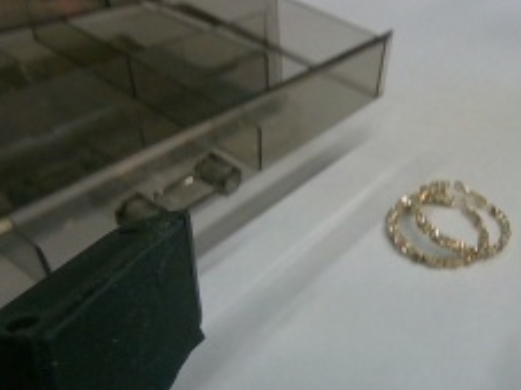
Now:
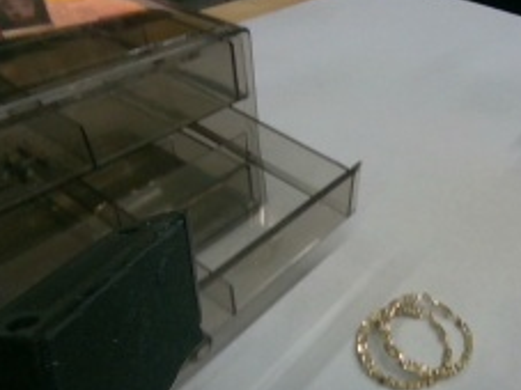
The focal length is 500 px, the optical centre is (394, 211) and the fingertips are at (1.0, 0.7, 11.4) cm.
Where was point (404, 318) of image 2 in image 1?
[435, 205]
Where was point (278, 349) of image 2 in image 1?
[302, 230]
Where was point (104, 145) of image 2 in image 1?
out of view
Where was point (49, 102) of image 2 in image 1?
out of view
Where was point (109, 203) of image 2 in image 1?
[121, 56]
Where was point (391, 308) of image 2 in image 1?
[421, 193]
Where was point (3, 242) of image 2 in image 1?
[5, 68]
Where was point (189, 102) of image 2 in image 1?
out of view
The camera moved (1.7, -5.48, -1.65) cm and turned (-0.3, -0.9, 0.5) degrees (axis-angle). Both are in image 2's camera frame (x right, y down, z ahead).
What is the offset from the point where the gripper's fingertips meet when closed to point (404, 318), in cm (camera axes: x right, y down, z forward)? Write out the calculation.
In image 1: (435, 205)
Lens distortion: small
Corrected for the turn = (435, 205) rotated by (0.3, 0.9, -0.5) degrees = (443, 202)
Disparity in y = 202 - 318 = -116 px
Pixels from centre = 202 - 211 = -9 px
Depth = (focal length * move down - pixels from centre * move ahead) / disparity = (500 * (-5.48) - (-9) * (-1.65)) / (-116) = (-2740 - 14.85) / (-116) = -2754.85 / (-116) = 23.7 cm
Right of the camera = (x - centre x) * depth / focal length = (404 - 394) * 23.7 / 500 = 0.5 cm
Down from the camera = (y - centre y) * depth / focal length = (318 - 211) * 23.7 / 500 = 5.1 cm
Offset = (right, down, depth) - fingertips = (0.5, 5.1, 23.7) - (1.0, 0.7, 11.4) = (-0.5, 4.4, 12.3) cm
Between the fingers? no
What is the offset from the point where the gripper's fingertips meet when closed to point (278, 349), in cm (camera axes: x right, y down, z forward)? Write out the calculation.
In image 1: (302, 230)
Lens distortion: small
Corrected for the turn = (302, 230) rotated by (0.3, 0.9, -0.5) degrees = (310, 228)
Disparity in y = 228 - 349 = -121 px
Pixels from centre = 228 - 211 = 17 px
Depth = (focal length * move down - pixels from centre * move ahead) / disparity = (500 * (-5.48) - 17 * (-1.65)) / (-121) = (-2740 - (-28.05)) / (-121) = -2711.95 / (-121) = 22.4 cm
Right of the camera = (x - centre x) * depth / focal length = (278 - 394) * 22.4 / 500 = -5.2 cm
Down from the camera = (y - centre y) * depth / focal length = (349 - 211) * 22.4 / 500 = 6.2 cm
Offset = (right, down, depth) - fingertips = (-5.2, 6.2, 22.4) - (1.0, 0.7, 11.4) = (-6.2, 5.5, 11.0) cm
Between the fingers? no
